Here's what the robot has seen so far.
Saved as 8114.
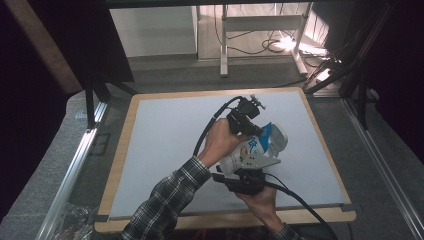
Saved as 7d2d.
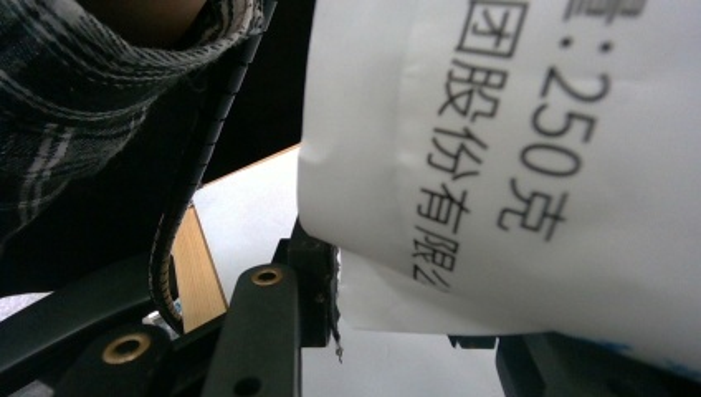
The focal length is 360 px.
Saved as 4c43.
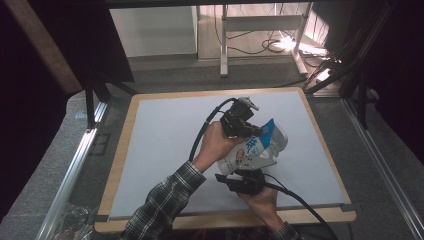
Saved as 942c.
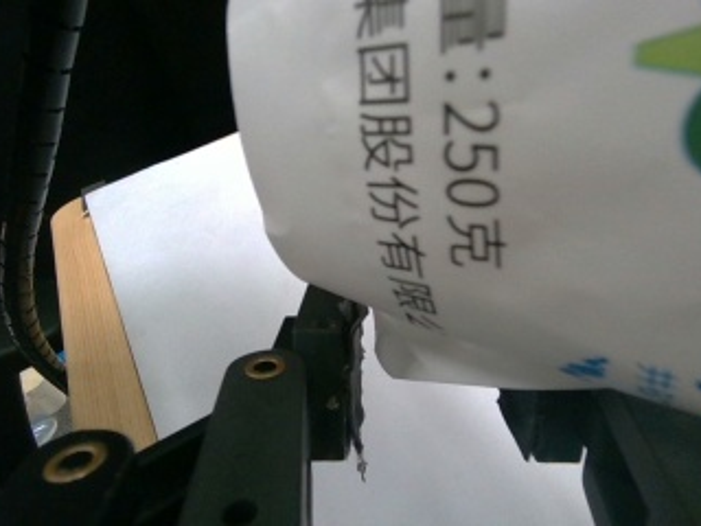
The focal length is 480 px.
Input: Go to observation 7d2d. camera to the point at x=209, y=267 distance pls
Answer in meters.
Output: about 0.304 meters
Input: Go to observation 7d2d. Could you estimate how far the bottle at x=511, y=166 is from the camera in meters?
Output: about 0.049 meters
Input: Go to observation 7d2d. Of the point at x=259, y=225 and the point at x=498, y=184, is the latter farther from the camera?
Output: nope
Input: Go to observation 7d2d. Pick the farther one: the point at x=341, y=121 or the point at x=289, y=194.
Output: the point at x=289, y=194
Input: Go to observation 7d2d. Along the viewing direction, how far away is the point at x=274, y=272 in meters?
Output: about 0.076 meters
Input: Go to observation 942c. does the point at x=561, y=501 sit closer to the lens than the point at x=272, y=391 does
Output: nope
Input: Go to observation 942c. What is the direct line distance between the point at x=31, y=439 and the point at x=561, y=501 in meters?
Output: about 0.389 meters
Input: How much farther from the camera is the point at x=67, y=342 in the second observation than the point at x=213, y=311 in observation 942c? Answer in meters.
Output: 0.067 meters
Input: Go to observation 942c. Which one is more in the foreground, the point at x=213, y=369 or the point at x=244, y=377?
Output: the point at x=244, y=377
